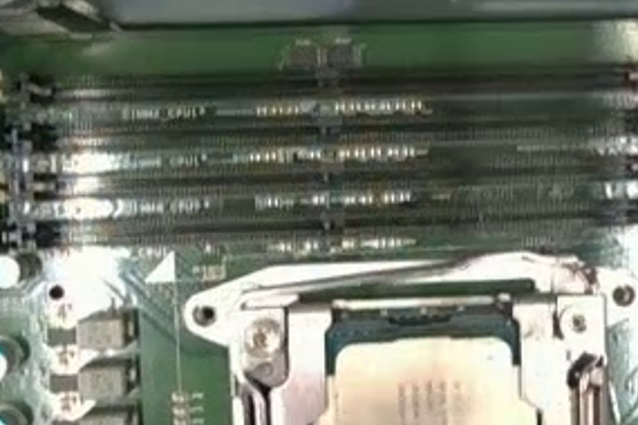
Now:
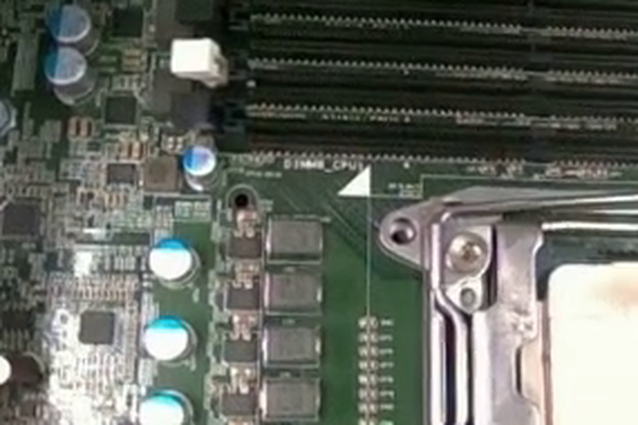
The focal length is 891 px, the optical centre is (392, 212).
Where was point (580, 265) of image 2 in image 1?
[367, 341]
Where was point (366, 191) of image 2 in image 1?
[171, 276]
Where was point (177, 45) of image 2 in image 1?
out of view
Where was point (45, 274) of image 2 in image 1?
out of view
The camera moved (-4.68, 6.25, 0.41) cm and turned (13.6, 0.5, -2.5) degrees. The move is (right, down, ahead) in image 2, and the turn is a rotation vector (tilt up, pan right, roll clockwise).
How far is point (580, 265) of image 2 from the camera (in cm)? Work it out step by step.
Match in image 1: (367, 341)
Lens distortion: small
Without the rotation = (367, 341) rotated by (-13.6, -0.5, 2.5) degrees = (346, 568)
Parallax in y = 568 − 265 = 303 px
Pixels from centre = 568 − 212 = 356 px
Depth = (focal length × move down − pixels from centre × move ahead) ÷ parallax = (891 × 6.25 − 356 × 0.41) ÷ 303 = (5568.75 − 145.96) ÷ 303 = 5422.79 ÷ 303 = 17.9 cm
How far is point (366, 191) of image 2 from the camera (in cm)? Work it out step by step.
Match in image 1: (171, 276)
Lens distortion: small
Without the rotation = (171, 276) rotated by (-13.6, -0.5, 2.5) degrees = (145, 486)
Parallax in y = 486 − 191 = 295 px
Pixels from centre = 486 − 212 = 274 px
Depth = (focal length × move down − pixels from centre × move ahead) ÷ parallax = (891 × 6.25 − 274 × 0.41) ÷ 295 = (5568.75 − 112.34) ÷ 295 = 5456.41 ÷ 295 = 18.5 cm
